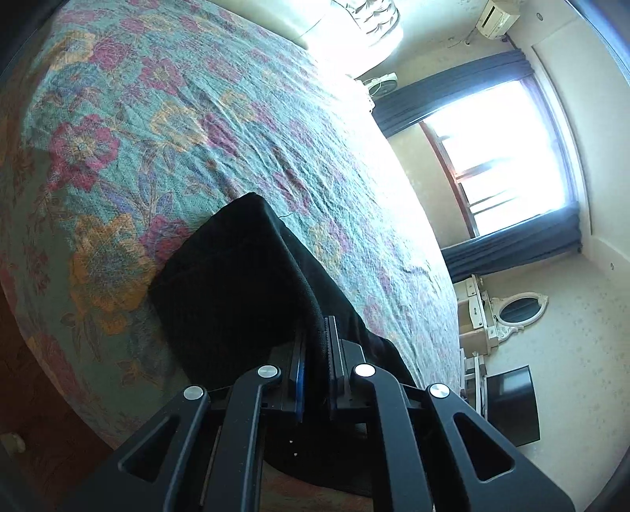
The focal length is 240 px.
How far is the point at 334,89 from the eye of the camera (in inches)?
33.07

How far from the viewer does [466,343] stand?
7.455 ft

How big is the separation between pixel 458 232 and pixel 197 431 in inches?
147.38

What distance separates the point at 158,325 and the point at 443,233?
3660 mm

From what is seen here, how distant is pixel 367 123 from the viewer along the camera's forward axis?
110.9cm

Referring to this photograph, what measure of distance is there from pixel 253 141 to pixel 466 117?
11.321ft

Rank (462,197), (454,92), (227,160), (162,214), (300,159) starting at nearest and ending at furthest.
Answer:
(162,214) → (227,160) → (300,159) → (454,92) → (462,197)

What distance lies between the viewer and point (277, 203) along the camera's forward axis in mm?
311

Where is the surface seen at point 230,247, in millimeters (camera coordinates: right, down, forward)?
(-70, -13, 190)

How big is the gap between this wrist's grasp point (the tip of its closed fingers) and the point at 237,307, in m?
0.073

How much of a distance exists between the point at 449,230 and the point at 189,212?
11.849ft

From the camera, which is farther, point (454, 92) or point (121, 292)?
point (454, 92)

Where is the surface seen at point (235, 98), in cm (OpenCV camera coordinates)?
(-12.8, -26.2, 30.3)

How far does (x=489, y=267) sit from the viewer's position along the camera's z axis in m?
2.900

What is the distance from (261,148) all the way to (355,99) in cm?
118.2

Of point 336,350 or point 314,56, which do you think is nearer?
point 336,350

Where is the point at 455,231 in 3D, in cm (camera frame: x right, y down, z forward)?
(204.1, -47.2, 310.5)

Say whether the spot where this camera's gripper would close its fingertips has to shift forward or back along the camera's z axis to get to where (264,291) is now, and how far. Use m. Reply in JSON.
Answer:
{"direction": "forward", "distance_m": 0.048}

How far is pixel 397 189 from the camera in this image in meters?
1.022

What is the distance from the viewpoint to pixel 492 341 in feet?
7.304

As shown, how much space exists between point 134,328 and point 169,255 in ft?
0.219

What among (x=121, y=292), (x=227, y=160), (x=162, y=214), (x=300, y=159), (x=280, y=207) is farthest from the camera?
(x=300, y=159)

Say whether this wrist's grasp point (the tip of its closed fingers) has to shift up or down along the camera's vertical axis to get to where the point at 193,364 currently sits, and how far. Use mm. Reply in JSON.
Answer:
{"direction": "down", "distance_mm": 39}

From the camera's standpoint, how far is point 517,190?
2482 mm

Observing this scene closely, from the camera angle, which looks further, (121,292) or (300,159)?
(300,159)

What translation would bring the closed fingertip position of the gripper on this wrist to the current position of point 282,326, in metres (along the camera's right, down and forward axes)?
(-0.025, 0.013, 0.047)

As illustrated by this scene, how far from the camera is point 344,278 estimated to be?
0.386 meters
